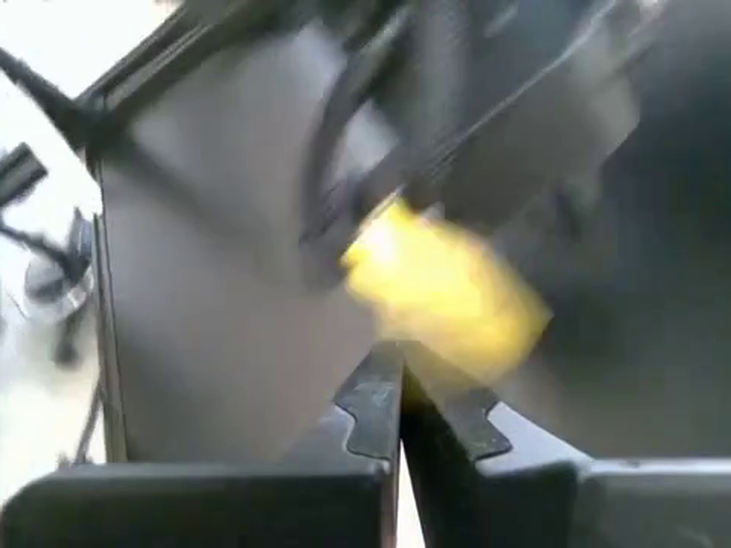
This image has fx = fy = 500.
How far does the surface at [293, 204] lie from the point of view of this shot? Tell me briefly.

37.4 centimetres from the camera.

What's the camera-distance offset of the surface at [12, 64] beyond the surface at [670, 251]? Tell me briefly.

Just about 21.4 centimetres.

Depth of the surface at [282, 160] from the viewer? Tell me briefly.

39.8 centimetres.

How far does the surface at [293, 204] sit from the surface at [282, 160]? Tell me briefly.

approx 4.8 centimetres

